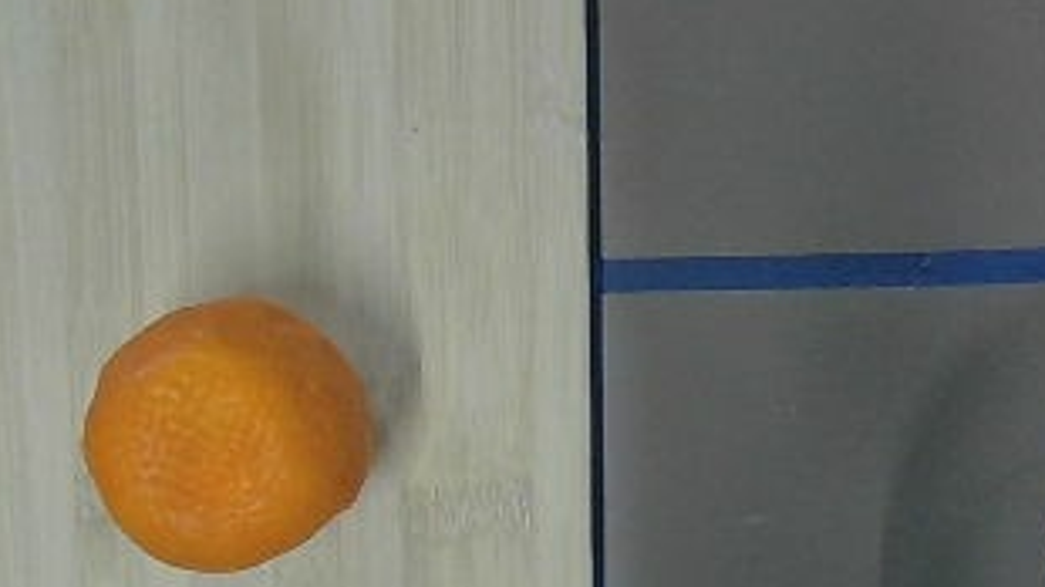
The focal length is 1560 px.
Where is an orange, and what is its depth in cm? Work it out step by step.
Location: (227, 430)
Endpoints: (103, 494), (353, 369)
Apparent size = √((353 − 103)² + (494 − 369)²) = 280 px
Actual size ≈ 7.2 cm
Depth = focal length × actual size ÷ apparent size = 1560 × 7.2 ÷ 280 = 40.1 cm
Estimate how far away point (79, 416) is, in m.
0.459
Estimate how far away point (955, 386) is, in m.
0.468
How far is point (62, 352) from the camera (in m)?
0.457
